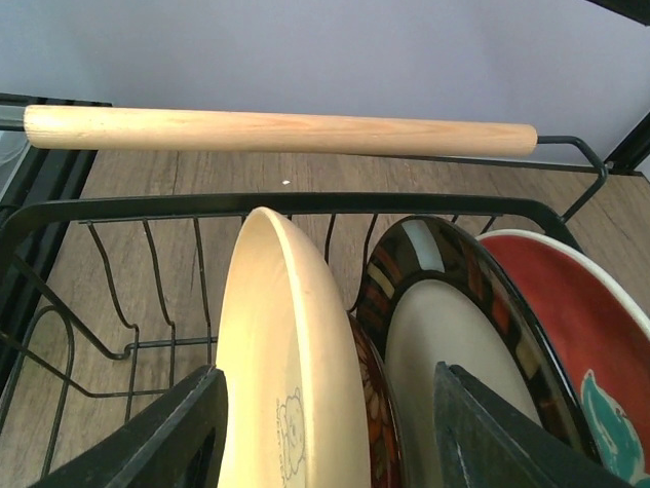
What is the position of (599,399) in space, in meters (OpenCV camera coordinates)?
(0.115, 0.065, 0.167)

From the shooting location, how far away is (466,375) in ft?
0.272

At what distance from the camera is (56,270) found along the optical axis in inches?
13.48

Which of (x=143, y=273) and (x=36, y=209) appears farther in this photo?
(x=143, y=273)

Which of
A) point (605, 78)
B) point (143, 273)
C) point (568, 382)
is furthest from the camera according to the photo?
point (605, 78)

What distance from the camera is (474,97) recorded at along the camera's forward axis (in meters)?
0.515

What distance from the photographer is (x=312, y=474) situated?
0.086 meters

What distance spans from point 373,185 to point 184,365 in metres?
0.277

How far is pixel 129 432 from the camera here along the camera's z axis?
6.2 cm

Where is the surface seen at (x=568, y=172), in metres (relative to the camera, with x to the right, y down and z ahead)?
(0.327, -0.097, 0.535)

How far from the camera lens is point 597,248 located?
0.457 meters

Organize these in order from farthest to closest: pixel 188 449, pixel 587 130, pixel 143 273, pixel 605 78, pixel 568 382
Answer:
1. pixel 587 130
2. pixel 605 78
3. pixel 143 273
4. pixel 568 382
5. pixel 188 449

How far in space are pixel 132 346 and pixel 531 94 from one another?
0.540 m

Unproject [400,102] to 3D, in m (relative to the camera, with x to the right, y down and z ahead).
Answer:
(0.098, -0.183, 0.515)

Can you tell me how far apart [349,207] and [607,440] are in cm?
15.9

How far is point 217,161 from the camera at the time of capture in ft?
1.471

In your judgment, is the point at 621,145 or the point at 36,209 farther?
the point at 621,145

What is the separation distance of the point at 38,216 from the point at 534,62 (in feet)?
1.733

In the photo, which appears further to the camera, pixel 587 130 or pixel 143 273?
pixel 587 130

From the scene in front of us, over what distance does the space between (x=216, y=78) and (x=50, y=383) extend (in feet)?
1.175

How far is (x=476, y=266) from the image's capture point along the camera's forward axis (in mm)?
150

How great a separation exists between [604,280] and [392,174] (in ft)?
1.133

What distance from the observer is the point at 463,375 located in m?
0.083
